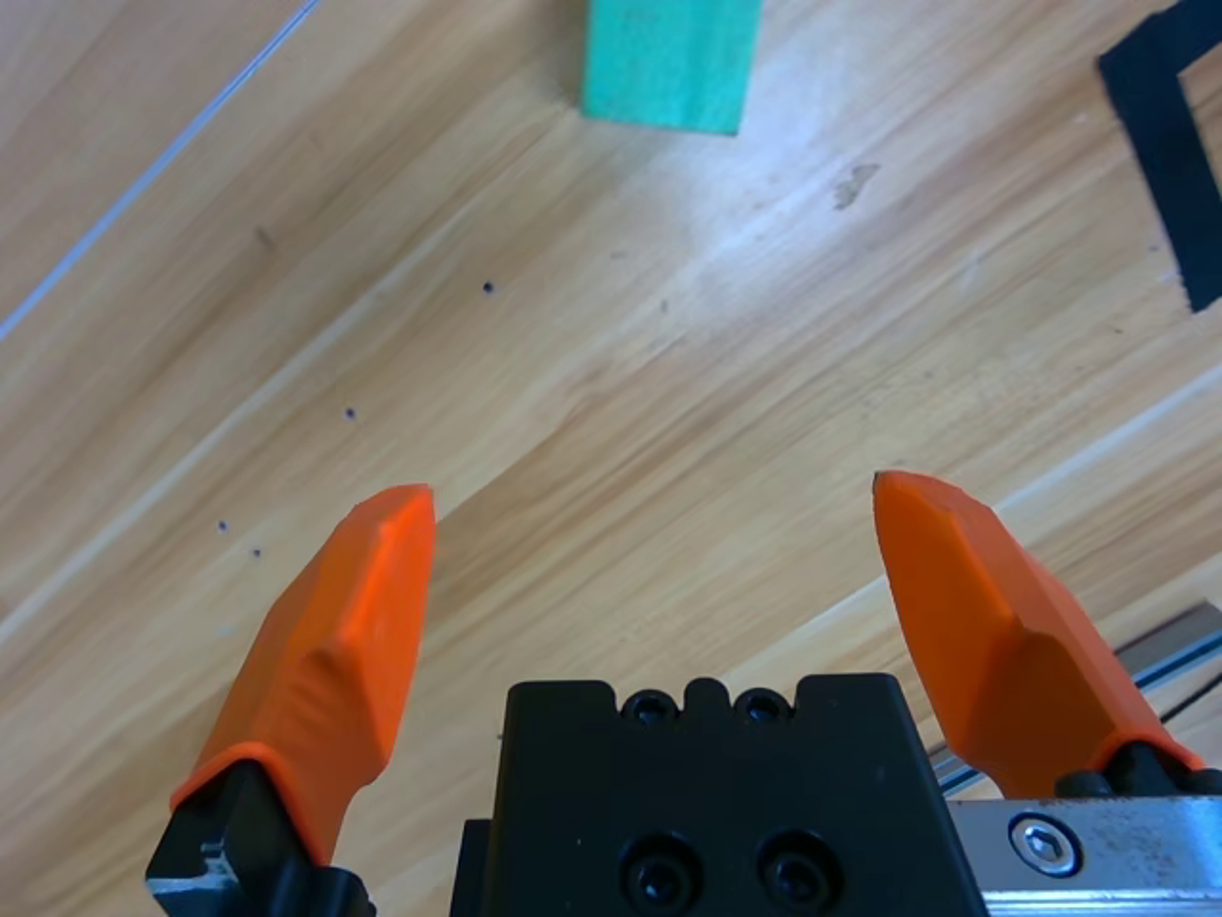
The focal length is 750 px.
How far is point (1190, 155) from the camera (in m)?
0.243
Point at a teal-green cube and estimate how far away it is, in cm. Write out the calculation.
Location: (669, 63)
Endpoints: (583, 57), (751, 68)
Span in pixels = sqrt((751 - 583)^2 + (68 - 57)^2) = 168 px
Actual span: about 4.1 cm
Depth = focal length * actual span / span in pixels = 750 * 4.1 / 168 = 18.3 cm
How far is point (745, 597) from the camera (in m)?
0.316
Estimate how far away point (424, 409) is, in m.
0.265
